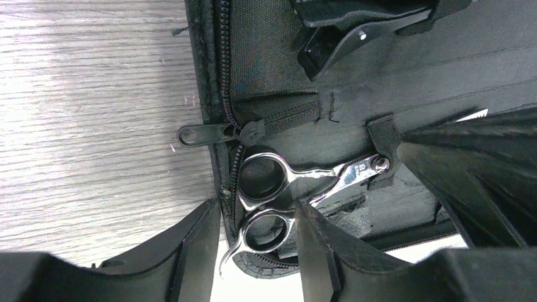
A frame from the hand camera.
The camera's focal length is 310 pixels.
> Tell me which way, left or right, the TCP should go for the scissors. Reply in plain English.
The scissors? right.
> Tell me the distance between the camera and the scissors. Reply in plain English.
The scissors sit about 16cm away.
